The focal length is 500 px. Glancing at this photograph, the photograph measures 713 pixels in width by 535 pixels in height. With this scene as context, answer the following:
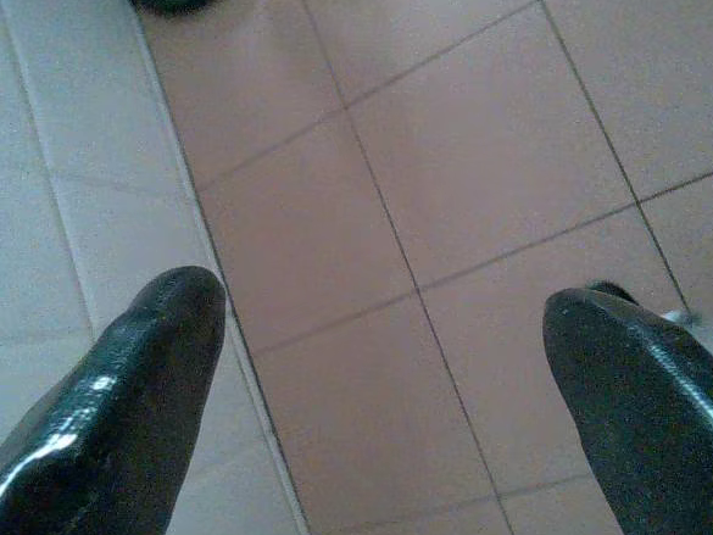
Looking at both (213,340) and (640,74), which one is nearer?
(213,340)

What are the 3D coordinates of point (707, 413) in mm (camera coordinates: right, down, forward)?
(42, 18, 59)

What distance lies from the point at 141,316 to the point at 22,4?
30.91 inches

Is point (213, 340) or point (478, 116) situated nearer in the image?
point (213, 340)

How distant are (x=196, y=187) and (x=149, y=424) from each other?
843mm

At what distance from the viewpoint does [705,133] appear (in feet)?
1.920

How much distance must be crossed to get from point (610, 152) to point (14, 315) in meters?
0.688

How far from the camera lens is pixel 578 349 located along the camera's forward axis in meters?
0.088

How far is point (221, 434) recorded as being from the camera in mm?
700

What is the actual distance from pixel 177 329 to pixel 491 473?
0.680m

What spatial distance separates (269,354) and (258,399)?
0.240 feet

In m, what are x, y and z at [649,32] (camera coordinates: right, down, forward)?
(0.364, -0.293, 0.610)

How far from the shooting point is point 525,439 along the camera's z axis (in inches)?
25.50

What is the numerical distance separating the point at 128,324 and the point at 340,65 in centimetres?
76.4

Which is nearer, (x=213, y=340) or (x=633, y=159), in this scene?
(x=213, y=340)

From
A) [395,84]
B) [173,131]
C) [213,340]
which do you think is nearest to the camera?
[213,340]

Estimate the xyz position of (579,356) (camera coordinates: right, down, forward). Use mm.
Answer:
(40, 16, 88)

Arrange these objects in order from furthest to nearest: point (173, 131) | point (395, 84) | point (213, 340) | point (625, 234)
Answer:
point (173, 131) > point (395, 84) > point (625, 234) > point (213, 340)

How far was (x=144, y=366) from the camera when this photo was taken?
65 millimetres

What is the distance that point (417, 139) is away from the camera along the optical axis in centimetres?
71.5

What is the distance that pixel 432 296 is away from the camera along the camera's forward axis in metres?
0.702

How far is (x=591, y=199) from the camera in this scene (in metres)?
0.627

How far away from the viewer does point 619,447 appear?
77mm
